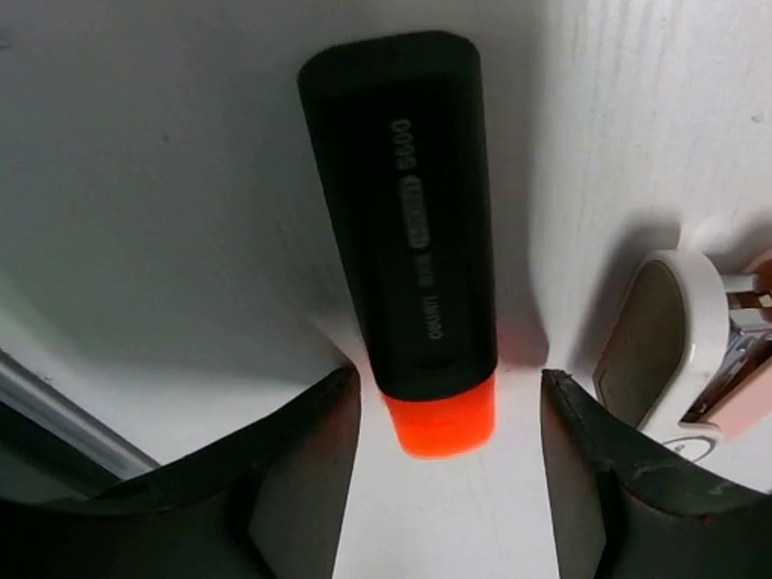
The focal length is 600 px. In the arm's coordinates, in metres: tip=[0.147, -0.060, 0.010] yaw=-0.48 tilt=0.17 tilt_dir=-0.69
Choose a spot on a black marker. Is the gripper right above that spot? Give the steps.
Black marker: at (407, 235)
Where the gripper would land: (447, 380)
Gap right in the image ≈ -0.006 m
Gap up in the image ≈ 0.061 m
Image right, in the arm's axes = (cos(yaw), sin(yaw)) = (cos(-0.48), sin(-0.48)) = (0.887, -0.462)
Image up, in the arm's axes = (-sin(yaw), cos(yaw)) = (0.462, 0.887)
Move = gap right · image right + gap up · image up = -0.006 · (0.887, -0.462) + 0.061 · (0.462, 0.887) = (0.023, 0.057) m
Goal = tip + move = (0.147, -0.060) + (0.023, 0.057) = (0.170, -0.003) m
Distance to move = √(0.023² + 0.057²) = 0.061 m
Lined up (within 0.02 m)? 0.061 ≥ 0.02, so no
